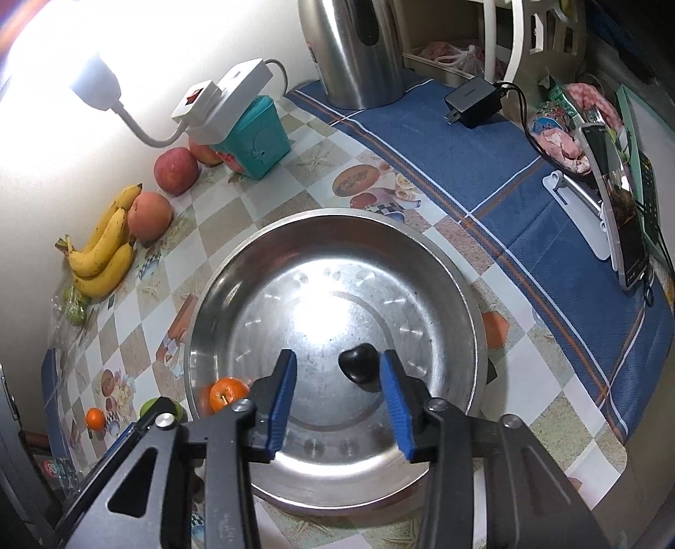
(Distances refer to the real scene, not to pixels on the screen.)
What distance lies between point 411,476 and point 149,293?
0.34m

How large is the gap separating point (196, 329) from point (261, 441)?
6.62 inches

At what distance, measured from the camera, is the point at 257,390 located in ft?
0.29

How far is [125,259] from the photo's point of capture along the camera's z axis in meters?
0.29

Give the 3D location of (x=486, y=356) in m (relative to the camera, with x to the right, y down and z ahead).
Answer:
(0.093, 0.041, 0.138)

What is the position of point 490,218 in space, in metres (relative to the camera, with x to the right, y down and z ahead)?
(0.141, -0.065, 0.199)

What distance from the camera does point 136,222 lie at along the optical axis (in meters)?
0.27

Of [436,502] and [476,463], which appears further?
[476,463]

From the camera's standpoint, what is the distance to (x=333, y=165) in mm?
264

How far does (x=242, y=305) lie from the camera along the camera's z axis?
0.737 feet

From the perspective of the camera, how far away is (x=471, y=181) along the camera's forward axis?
0.712 ft

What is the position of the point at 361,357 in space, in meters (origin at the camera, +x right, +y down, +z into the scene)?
(0.017, 0.044, 0.168)

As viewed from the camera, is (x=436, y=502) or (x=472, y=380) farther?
(x=472, y=380)

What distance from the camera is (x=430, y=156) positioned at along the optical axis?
0.24 meters

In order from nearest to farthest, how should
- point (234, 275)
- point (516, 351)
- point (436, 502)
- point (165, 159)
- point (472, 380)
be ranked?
point (436, 502), point (472, 380), point (516, 351), point (234, 275), point (165, 159)

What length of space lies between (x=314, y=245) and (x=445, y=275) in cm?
11.2

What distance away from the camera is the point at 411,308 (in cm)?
19.1

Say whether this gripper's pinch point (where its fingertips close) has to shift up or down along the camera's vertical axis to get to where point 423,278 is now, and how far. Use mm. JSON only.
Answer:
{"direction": "up", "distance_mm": 45}

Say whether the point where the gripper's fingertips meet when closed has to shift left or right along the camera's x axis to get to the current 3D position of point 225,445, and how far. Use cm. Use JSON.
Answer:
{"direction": "left", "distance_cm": 3.2}

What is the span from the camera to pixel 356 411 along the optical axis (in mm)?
176

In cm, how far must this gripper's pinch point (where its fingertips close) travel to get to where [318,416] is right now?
8.1

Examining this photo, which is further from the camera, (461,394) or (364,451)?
(364,451)

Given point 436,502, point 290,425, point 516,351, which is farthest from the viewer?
point 290,425

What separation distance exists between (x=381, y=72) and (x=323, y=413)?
396mm

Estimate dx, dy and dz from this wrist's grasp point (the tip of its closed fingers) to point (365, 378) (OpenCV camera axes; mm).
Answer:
(19, 23, 40)

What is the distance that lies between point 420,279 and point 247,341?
0.15m

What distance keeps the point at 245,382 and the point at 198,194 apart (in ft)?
0.89
